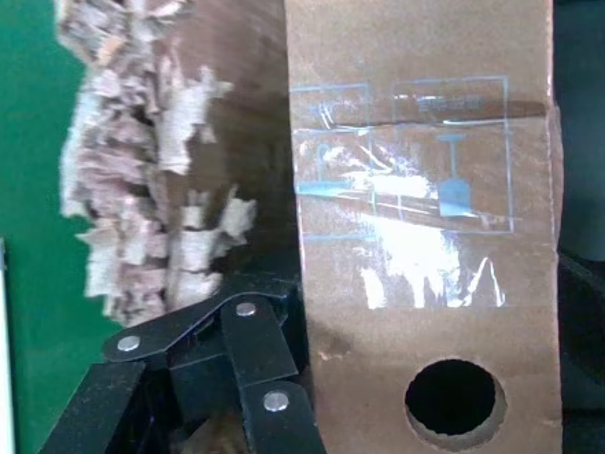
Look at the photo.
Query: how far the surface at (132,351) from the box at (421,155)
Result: 6.8 centimetres
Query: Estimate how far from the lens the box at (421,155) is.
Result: 12.4 centimetres
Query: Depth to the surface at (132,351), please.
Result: 11.5 centimetres
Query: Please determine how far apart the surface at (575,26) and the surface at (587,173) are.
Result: 7.7 centimetres
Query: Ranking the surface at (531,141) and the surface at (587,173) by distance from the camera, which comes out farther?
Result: The surface at (587,173)
